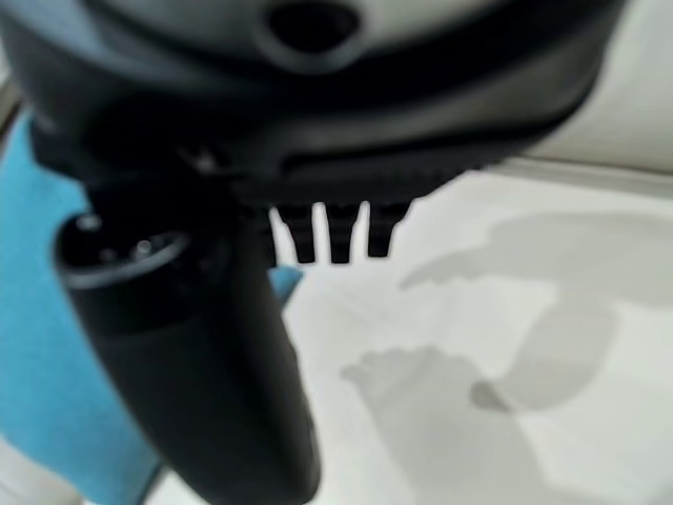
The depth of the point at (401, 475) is 24 centimetres.
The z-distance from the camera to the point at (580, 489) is 18 centimetres.
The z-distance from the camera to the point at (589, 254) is 21 centimetres.
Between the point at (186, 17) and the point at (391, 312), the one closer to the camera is the point at (186, 17).
